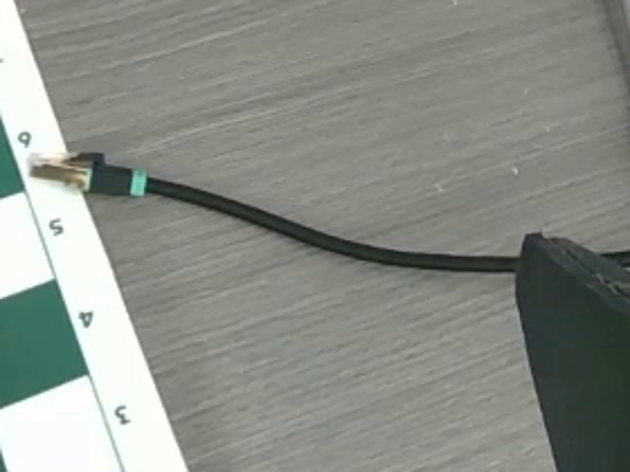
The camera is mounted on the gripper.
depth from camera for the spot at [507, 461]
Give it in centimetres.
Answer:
38.2 centimetres
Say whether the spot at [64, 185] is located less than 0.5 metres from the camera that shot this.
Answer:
yes
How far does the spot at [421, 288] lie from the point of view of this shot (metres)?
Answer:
0.390 metres
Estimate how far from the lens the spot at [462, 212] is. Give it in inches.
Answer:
15.8 inches
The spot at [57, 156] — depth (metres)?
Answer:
0.366 metres
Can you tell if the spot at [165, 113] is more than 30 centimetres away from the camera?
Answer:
yes
